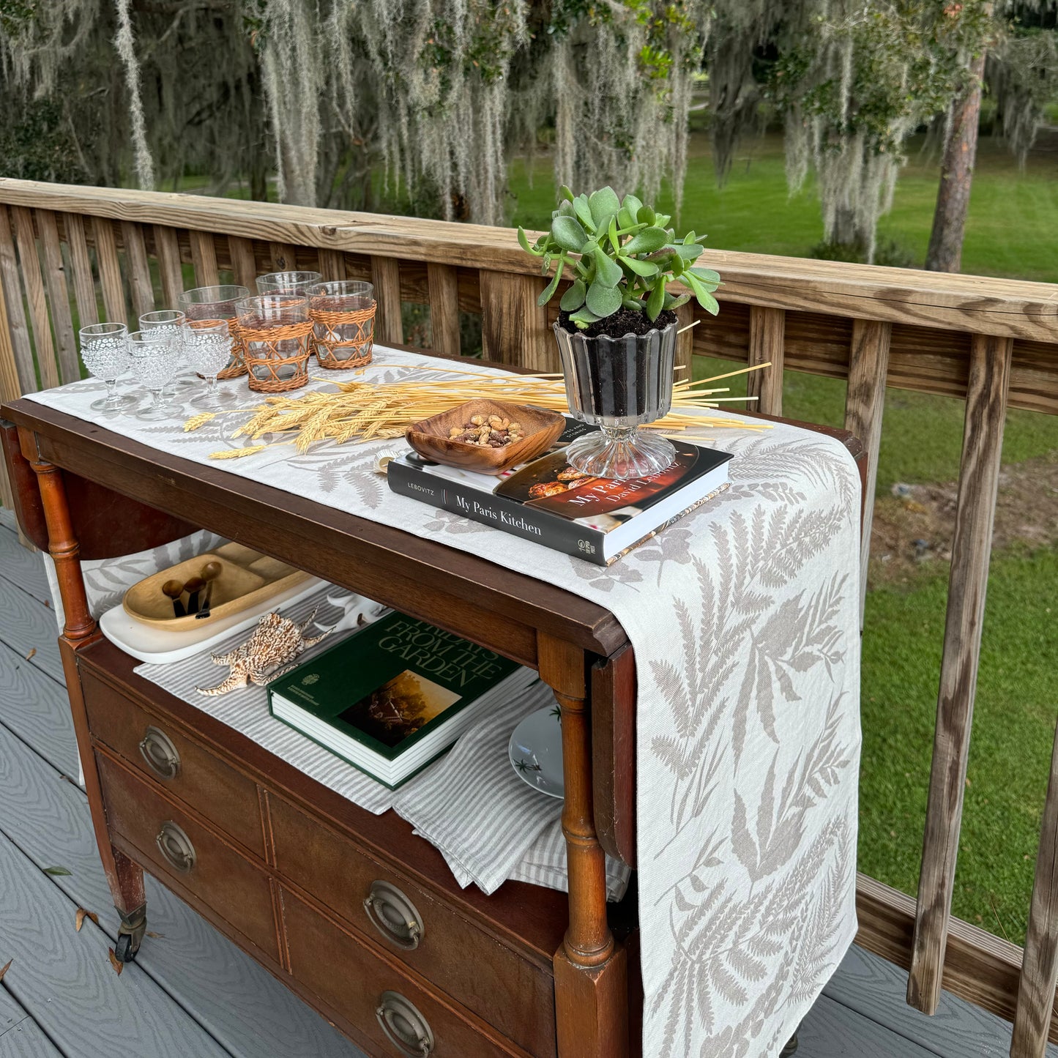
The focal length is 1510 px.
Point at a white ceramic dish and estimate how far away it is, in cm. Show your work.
Position in the image: (195, 638)
Edge pixels: (114, 644), (326, 585)
Apparent size = sqrt((326 - 114)^2 + (644 - 585)^2) = 220 px
Real size: about 26.4 cm
Depth = focal length * real size / apparent size = 1510 * 26.4 / 220 = 181.2 cm
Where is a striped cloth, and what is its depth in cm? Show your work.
Position in the image: (425, 801)
Edge pixels: (116, 564), (627, 877)
Apparent size = sqrt((627 - 116)^2 + (877 - 564)^2) = 599 px
Real size: about 60.9 cm
Depth = focal length * real size / apparent size = 1510 * 60.9 / 599 = 153.5 cm
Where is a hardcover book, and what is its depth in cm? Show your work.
Position in the image: (570, 495)
Edge pixels: (389, 485), (725, 485)
Apparent size = 725 - 389 = 336 px
Real size: about 29.9 cm
Depth = focal length * real size / apparent size = 1510 * 29.9 / 336 = 134.4 cm
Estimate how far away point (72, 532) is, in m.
1.793
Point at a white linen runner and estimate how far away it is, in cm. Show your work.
Position in the image: (696, 703)
Edge pixels: (379, 347), (855, 931)
Apparent size = sqrt((855 - 379)^2 + (931 - 347)^2) = 753 px
Real size: about 70.5 cm
Depth = focal length * real size / apparent size = 1510 * 70.5 / 753 = 141.4 cm
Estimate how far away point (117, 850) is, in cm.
192.0
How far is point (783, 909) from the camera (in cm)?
152.0
